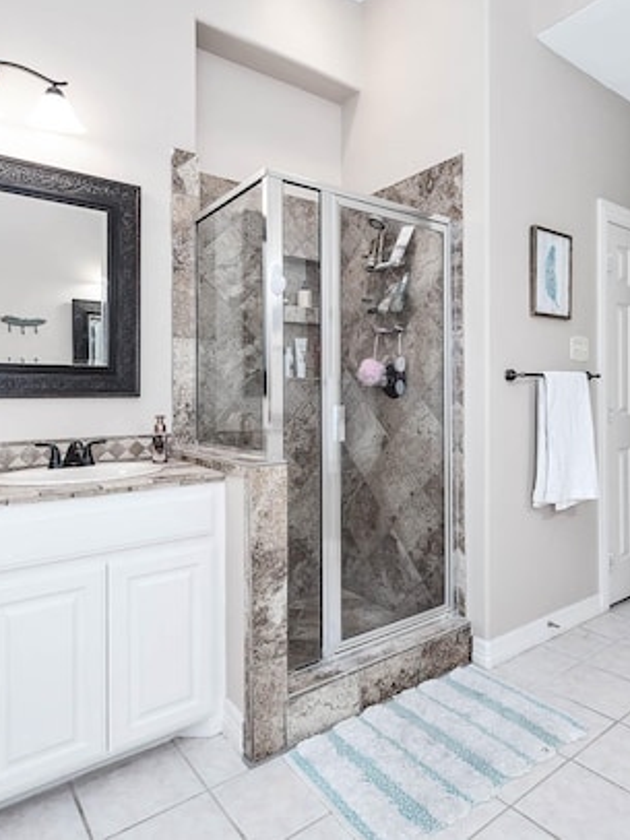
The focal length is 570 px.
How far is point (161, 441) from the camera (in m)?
2.193
